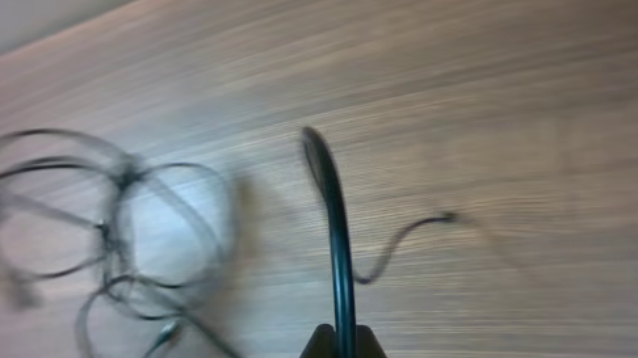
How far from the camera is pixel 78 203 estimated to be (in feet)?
1.816

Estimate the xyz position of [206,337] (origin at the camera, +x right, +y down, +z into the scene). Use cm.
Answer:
(-11.4, 16.3, 43.9)

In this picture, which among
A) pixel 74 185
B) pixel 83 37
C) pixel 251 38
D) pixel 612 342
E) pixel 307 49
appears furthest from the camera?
pixel 83 37

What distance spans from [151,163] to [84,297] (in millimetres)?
177

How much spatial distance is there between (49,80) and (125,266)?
1.042 feet

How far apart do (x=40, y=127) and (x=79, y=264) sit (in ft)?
0.712

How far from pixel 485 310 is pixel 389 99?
21.4 centimetres

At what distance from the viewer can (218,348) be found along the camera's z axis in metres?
0.432

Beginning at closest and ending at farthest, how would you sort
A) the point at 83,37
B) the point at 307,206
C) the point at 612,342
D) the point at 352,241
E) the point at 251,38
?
1. the point at 612,342
2. the point at 352,241
3. the point at 307,206
4. the point at 251,38
5. the point at 83,37

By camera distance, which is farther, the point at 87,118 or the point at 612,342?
the point at 87,118

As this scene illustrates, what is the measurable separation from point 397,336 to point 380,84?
240mm

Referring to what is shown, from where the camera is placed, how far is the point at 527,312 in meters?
0.331

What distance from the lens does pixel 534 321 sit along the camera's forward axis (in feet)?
1.074

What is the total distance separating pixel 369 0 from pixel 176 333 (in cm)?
40.8

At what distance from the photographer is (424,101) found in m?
0.404

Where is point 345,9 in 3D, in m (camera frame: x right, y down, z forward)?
(0.030, -0.182, 0.462)

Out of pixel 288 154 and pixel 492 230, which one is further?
pixel 288 154

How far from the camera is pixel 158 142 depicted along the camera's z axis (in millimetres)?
524

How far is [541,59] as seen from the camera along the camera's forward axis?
0.370 metres

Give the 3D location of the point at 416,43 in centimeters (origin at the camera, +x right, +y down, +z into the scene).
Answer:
(9.8, -13.4, 42.0)

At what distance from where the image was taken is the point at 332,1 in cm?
47.0

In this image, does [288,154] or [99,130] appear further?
[99,130]

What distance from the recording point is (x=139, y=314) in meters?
0.479
